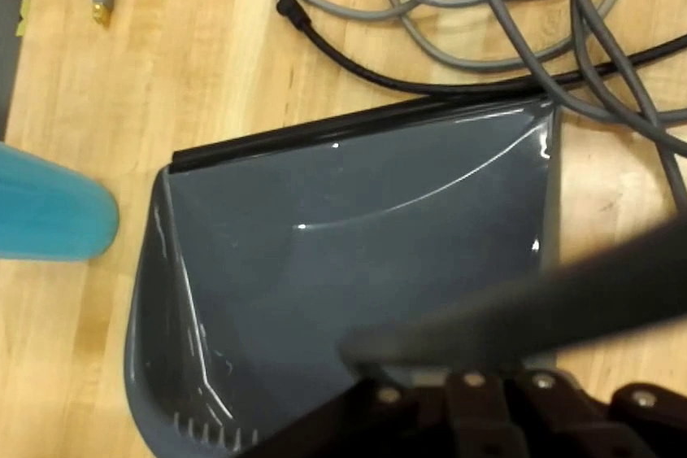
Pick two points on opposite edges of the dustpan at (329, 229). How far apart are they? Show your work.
Physical span ≈ 25.7 cm
Opposite edges: (124, 351), (549, 100)
Span in pixels = √((549 - 124)² + (351 - 100)²) = 494 px
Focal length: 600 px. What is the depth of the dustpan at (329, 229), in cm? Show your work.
Distance from the camera = focal length · physical span / span in pixels = 600 · 25.7 / 494 = 31.2 cm
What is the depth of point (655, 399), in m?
0.12
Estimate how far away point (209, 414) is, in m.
0.34
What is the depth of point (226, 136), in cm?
36.5
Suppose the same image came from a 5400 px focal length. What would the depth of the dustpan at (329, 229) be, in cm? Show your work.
Distance from the camera = focal length · physical span / span in pixels = 5400 · 25.7 / 494 = 280.9 cm
